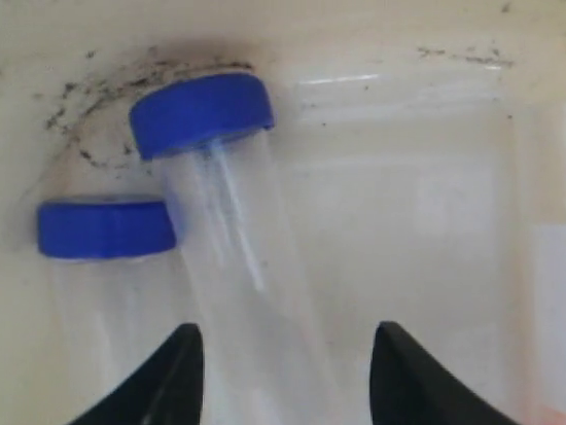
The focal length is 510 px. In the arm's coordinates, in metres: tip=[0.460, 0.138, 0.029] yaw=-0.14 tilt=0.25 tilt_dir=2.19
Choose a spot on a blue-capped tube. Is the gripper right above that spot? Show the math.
Blue-capped tube: at (233, 247)
Spot straight below the gripper: (306, 310)
Gap right in the image ≈ -0.023 m
Gap up in the image ≈ 0.018 m
Image right, in the arm's axes = (cos(yaw), sin(yaw)) = (cos(-0.14), sin(-0.14)) = (0.990, -0.140)
Image up, in the arm's axes = (-sin(yaw), cos(yaw)) = (0.140, 0.990)
Move = gap right × image right + gap up × image up = -0.023 × (0.990, -0.140) + 0.018 × (0.140, 0.990) = (-0.020, 0.021) m
New position = tip + move = (0.460, 0.138) + (-0.020, 0.021) = (0.440, 0.159) m
Distance to move = √((-0.020)² + 0.021²) = 0.029 m
Lined up (within 0.02 m)? 0.029 ≥ 0.02, so no
